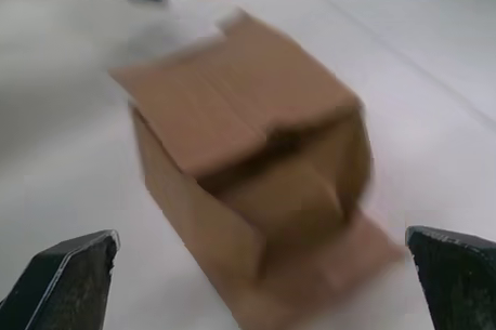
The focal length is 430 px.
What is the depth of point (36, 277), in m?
0.07
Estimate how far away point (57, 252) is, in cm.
7.5
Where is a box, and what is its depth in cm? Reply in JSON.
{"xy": [251, 134], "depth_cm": 19.5}
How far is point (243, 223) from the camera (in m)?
0.17
